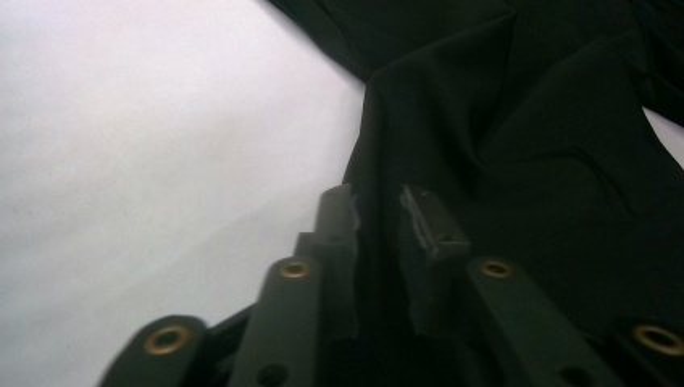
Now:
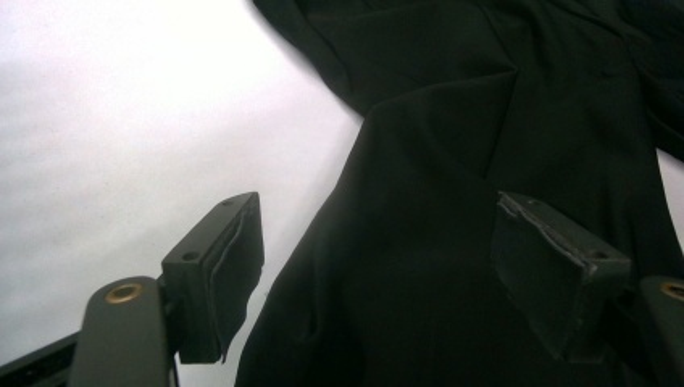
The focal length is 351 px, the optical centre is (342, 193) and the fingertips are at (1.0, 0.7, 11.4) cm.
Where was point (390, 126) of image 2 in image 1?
[393, 92]
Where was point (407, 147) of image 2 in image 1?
[411, 112]
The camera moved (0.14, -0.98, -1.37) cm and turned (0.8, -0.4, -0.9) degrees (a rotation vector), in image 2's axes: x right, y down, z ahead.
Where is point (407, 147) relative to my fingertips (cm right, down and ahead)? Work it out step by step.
Same point in image 1: (411, 112)
Lens distortion: small
Without the rotation = (411, 112) rotated by (-0.8, 0.4, 0.9) degrees = (415, 118)
Disparity in y = 118 - 147 = -29 px
Pixels from centre = 118 - 193 = -75 px
Depth = (focal length * move down - pixels from centre * move ahead) / disparity = (351 * (-0.98) - (-75) * (-1.37)) / (-29) = (-343.98 - 102.75) / (-29) = -446.73 / (-29) = 15.4 cm
Right of the camera = (x - centre x) * depth / focal length = (407 - 342) * 15.4 / 351 = 2.9 cm
Down from the camera = (y - centre y) * depth / focal length = (147 - 193) * 15.4 / 351 = -2.0 cm
Offset = (right, down, depth) - fingertips = (2.9, -2.0, 15.4) - (1.0, 0.7, 11.4) = (1.9, -2.7, 4.0) cm
Between the fingers? no
